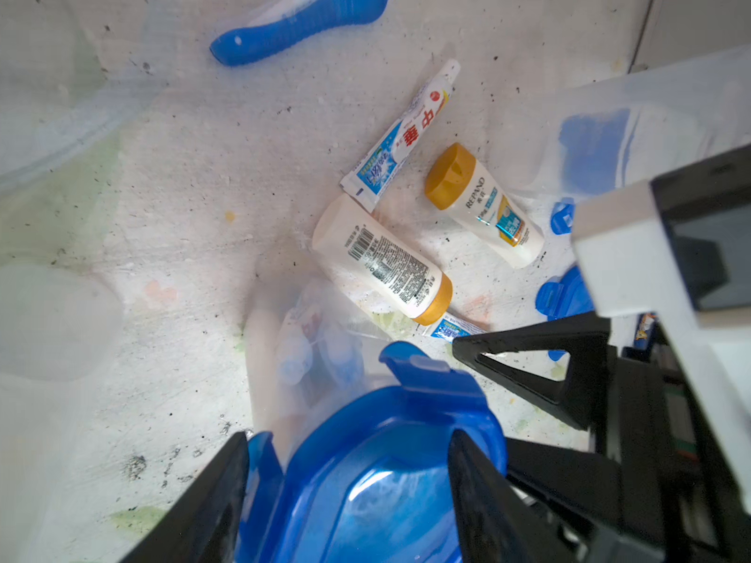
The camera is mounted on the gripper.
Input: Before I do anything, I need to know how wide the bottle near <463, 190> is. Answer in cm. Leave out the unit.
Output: 4
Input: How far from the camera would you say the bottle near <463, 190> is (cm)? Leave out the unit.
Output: 23
